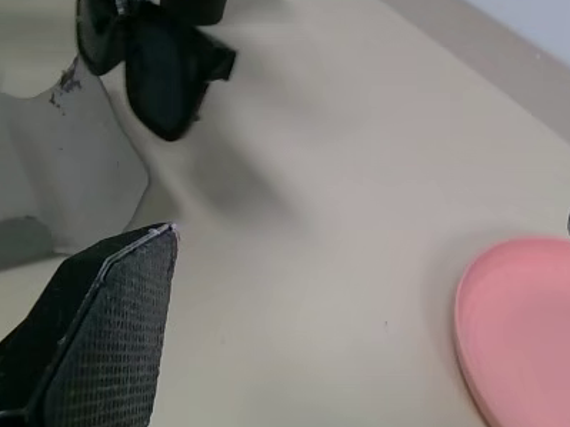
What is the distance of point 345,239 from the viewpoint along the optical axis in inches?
13.63

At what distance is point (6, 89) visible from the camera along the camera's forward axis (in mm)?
384

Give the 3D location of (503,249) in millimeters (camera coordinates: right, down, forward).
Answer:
(137, 22, 344)

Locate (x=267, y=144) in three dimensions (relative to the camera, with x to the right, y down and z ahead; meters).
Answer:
(-0.012, -0.049, 0.401)

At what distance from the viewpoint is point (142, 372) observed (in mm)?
84

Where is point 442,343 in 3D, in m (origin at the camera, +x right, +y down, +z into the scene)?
(0.085, 0.070, 0.299)

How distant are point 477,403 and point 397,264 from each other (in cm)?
9.6

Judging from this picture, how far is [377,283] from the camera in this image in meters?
0.323

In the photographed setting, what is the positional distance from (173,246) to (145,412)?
30 mm

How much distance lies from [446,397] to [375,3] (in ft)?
1.866

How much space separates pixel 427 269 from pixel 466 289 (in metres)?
0.031

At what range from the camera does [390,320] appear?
30.3cm

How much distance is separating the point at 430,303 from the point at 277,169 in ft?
0.445

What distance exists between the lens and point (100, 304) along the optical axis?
7.1 centimetres

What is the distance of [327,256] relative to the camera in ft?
1.089

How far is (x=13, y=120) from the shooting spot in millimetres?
358

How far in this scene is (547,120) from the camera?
0.562 m

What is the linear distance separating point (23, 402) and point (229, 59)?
187mm
